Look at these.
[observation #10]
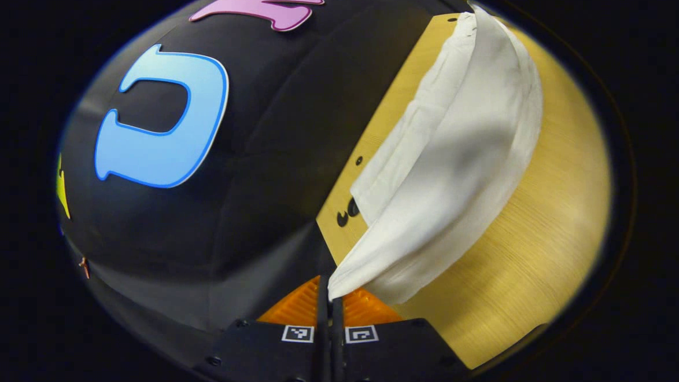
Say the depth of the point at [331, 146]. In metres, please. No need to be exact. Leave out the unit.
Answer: 0.45
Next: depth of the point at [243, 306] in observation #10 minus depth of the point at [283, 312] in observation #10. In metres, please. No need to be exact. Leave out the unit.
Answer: 0.31
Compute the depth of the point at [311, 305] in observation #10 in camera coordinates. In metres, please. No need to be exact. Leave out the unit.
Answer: 0.09
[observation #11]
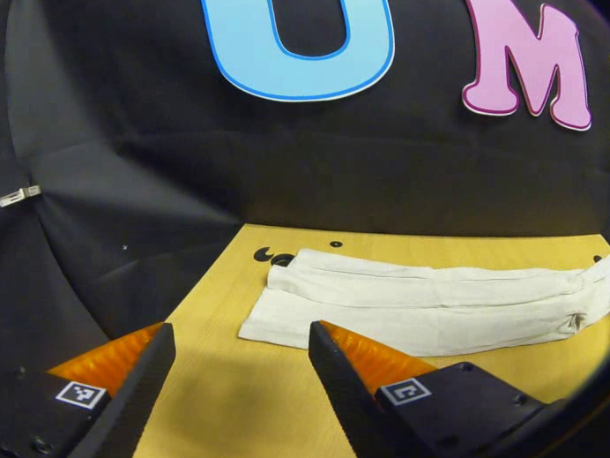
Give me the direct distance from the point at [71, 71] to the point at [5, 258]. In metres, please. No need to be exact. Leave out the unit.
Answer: 0.52
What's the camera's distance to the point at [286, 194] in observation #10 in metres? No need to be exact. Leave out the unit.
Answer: 0.44
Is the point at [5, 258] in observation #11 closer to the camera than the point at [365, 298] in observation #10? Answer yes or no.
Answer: no
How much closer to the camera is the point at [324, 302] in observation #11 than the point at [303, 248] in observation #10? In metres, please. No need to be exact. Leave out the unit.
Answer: 0.08
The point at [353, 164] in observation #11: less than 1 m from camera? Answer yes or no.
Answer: yes
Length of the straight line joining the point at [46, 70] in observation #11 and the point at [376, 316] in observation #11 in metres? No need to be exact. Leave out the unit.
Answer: 0.86
